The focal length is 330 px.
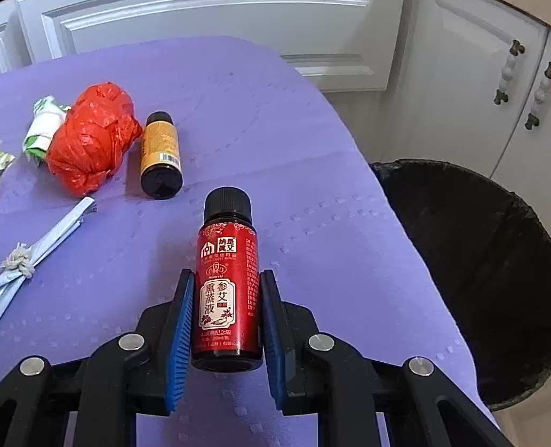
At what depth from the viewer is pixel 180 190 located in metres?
0.179

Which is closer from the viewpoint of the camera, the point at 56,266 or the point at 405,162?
the point at 56,266

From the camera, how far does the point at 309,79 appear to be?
654 millimetres

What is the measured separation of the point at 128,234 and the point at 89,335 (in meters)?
0.058

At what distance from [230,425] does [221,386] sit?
16 mm

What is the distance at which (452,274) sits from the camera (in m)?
0.368

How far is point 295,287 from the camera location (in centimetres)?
14.3

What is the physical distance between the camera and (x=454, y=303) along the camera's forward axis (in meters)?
0.359

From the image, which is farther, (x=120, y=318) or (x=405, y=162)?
(x=405, y=162)

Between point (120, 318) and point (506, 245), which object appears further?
point (506, 245)

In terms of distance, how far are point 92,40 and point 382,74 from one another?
2.062 feet

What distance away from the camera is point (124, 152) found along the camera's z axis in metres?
0.185

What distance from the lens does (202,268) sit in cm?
11.1

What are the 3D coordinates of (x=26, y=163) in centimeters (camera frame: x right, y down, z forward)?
(-18.2, -4.2, 18.9)

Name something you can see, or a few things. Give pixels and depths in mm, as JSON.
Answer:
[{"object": "black-lined bin", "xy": [488, 276], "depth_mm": 338}]

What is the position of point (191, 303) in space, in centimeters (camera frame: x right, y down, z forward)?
(-2.7, 2.6, 10.3)

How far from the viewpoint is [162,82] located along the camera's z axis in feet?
0.877

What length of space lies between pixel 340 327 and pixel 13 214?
0.197m
